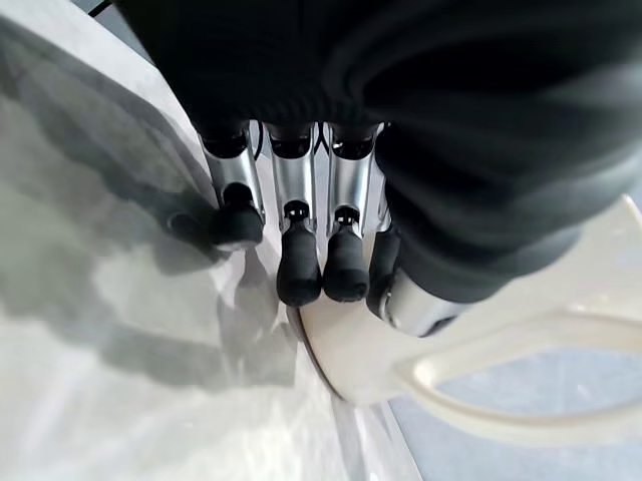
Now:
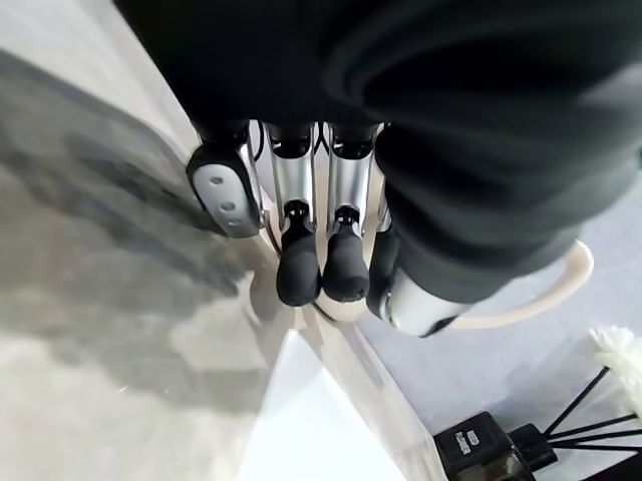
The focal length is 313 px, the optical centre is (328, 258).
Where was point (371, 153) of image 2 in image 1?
on the gripper
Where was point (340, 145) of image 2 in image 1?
on the gripper
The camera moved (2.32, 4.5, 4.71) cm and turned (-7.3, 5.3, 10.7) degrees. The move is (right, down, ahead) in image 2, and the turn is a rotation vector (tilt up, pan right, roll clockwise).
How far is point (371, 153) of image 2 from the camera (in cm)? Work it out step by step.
In image 1: it moves with the camera, so can't triangulate
Estimated depth ≈ 11.8 cm
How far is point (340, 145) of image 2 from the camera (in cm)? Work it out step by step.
In image 1: it moves with the camera, so can't triangulate
Estimated depth ≈ 11.5 cm
